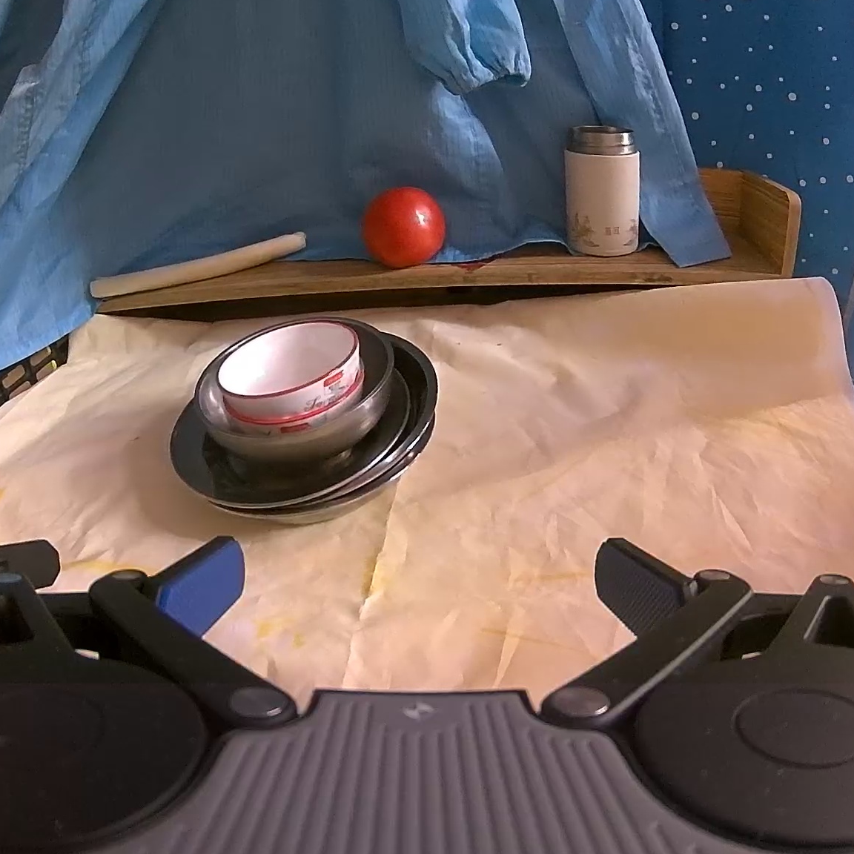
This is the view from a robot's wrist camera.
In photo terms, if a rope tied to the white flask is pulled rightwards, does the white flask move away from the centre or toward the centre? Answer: Away from the centre
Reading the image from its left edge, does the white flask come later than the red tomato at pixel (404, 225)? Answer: Yes
